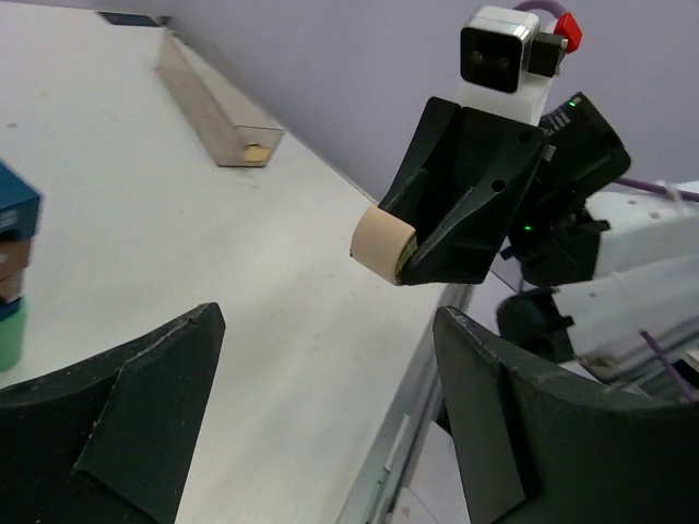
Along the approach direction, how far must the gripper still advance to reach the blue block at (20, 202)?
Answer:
6.0 cm
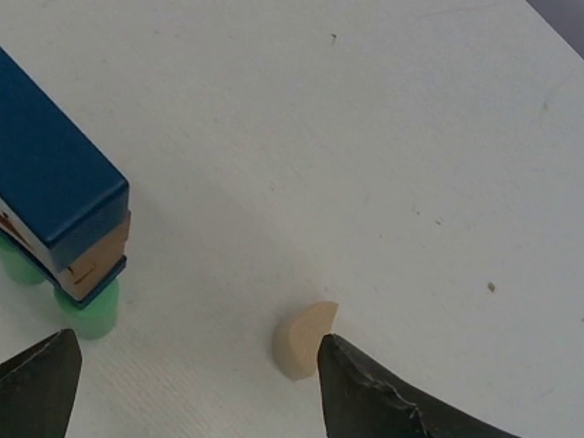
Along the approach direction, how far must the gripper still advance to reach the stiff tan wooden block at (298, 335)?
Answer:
8.7 cm
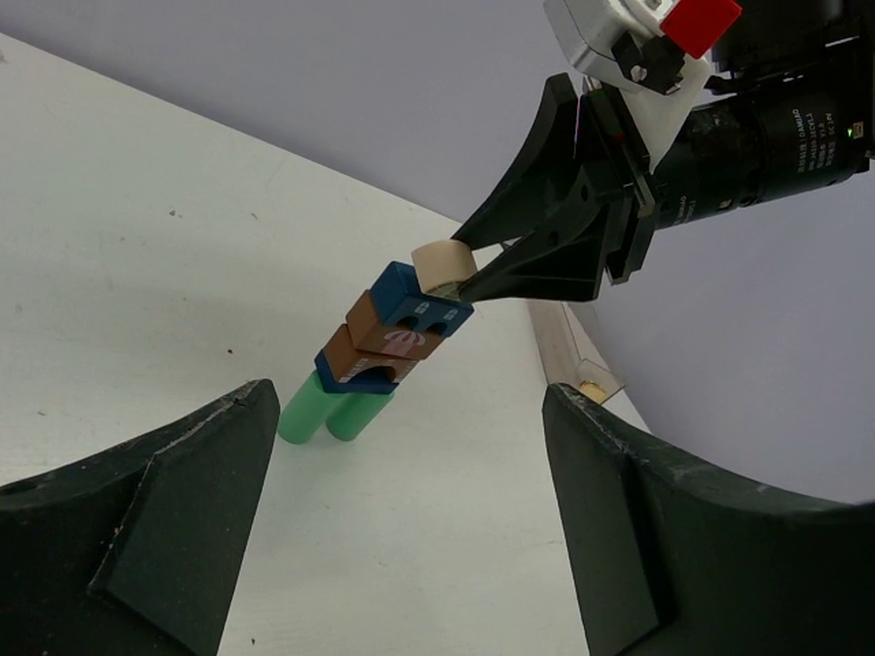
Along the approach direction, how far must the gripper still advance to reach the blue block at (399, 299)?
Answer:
13.7 cm
